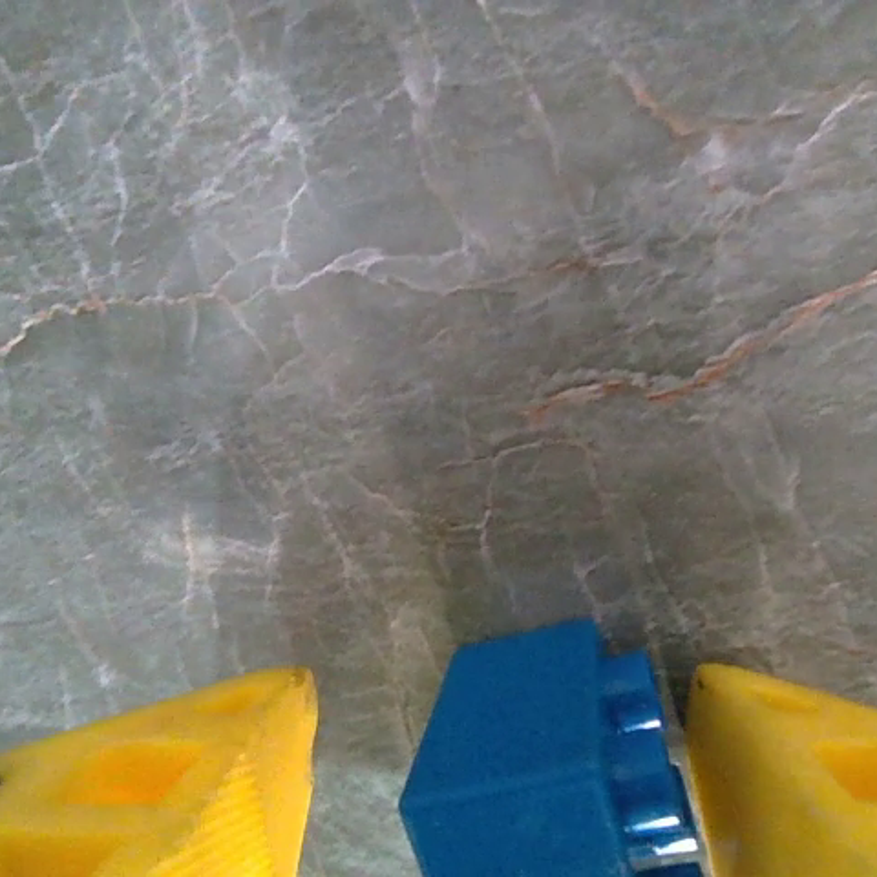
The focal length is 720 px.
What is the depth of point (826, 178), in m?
0.080
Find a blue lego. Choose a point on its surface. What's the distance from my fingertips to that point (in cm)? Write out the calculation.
Where the fingertips would meet: at (503, 701), depth ≈ 9.3 cm
Blue lego: at (543, 775), depth ≈ 6.8 cm
Ahead = object depth - fingertip depth = 6.8 - 9.3 = -2.5 cm
Right of the fingertips ≈ 0.4 cm
Down from the fingertips ≈ -0.2 cm
Straight-line distance = √(ahead² + right² + down²) = √((-2.5)² + 0.4² + (-0.2)²) = 2.5 cm
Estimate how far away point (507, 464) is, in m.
0.090
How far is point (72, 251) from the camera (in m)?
0.092
